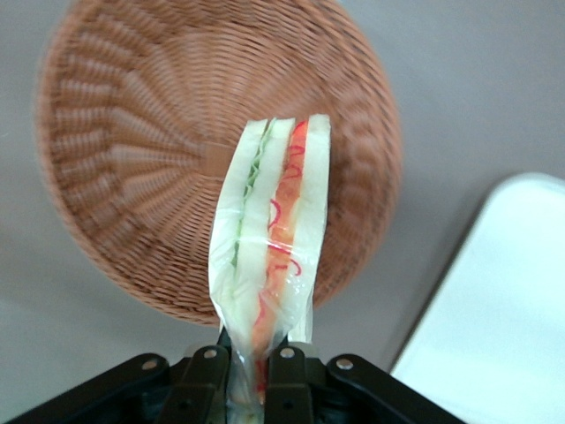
[request] ok so the sandwich at x=271, y=238 and the reddish-brown wicker basket at x=141, y=149, which one is further away from the camera in this shot
Reply in plain English.
[reply] The reddish-brown wicker basket is deeper.
[request] Compute the depth of the point at x=145, y=240 in camera coordinates. I need it in millimetres. Reply in plain English.
[reply] Its depth is about 338 millimetres.
[request] What is the depth value of the point at x=530, y=164? I need it in millimetres. Reply in plain English.
[reply] 283 millimetres, roughly.
[request] Is the point at x=387, y=319 farther from the camera than the point at x=442, y=71, or is it the other way around? Reply in plain English.
[reply] I think the point at x=387, y=319.
[request] Quick one: depth of the point at x=252, y=62? I need it in millimetres. Reply in plain English.
[reply] It's roughly 277 millimetres from the lens.
[request] For this image, determine the depth of the point at x=123, y=124. I need it in millimetres. Reply in plain English.
[reply] Its depth is about 310 millimetres.
